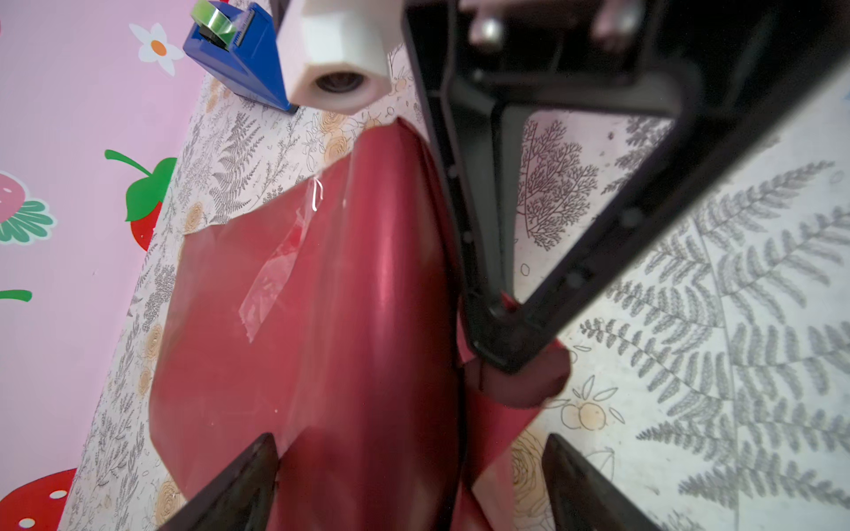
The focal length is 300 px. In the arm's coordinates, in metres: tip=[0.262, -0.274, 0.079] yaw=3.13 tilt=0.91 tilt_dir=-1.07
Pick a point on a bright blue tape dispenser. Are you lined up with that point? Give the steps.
Bright blue tape dispenser: at (231, 45)
Where the gripper would land if lowered vertically: (484, 422)
Error right in the picture ~ -0.176 m
Error up in the picture ~ 0.277 m
Picture right, in the arm's axes = (cos(yaw), sin(yaw)) = (cos(3.13), sin(3.13)) = (-1.000, 0.012)
Picture up, in the arm's axes = (-sin(yaw), cos(yaw)) = (-0.012, -1.000)
Move = error right * picture right + error up * picture up = -0.176 * (-1.000, 0.012) + 0.277 * (-0.012, -1.000) = (0.173, -0.279) m
Target = tip + move = (0.262, -0.274) + (0.173, -0.279) = (0.435, -0.553) m
Distance to move = sqrt(0.173**2 + (-0.279)**2) = 0.328 m
Lined up (within 0.02 m)? 0.328 >= 0.02, so no
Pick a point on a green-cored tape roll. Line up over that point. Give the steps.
Green-cored tape roll: at (210, 19)
Where the gripper would land if lowered vertically: (484, 422)
Error right in the picture ~ -0.220 m
Error up in the picture ~ 0.333 m
Picture right, in the arm's axes = (cos(yaw), sin(yaw)) = (cos(3.13), sin(3.13)) = (-1.000, 0.012)
Picture up, in the arm's axes = (-sin(yaw), cos(yaw)) = (-0.012, -1.000)
Move = error right * picture right + error up * picture up = -0.220 * (-1.000, 0.012) + 0.333 * (-0.012, -1.000) = (0.216, -0.336) m
Target = tip + move = (0.262, -0.274) + (0.216, -0.336) = (0.478, -0.610) m
Distance to move = sqrt(0.216**2 + (-0.336)**2) = 0.399 m
Lined up before moving (within 0.02 m)? 0.399 >= 0.02, so no
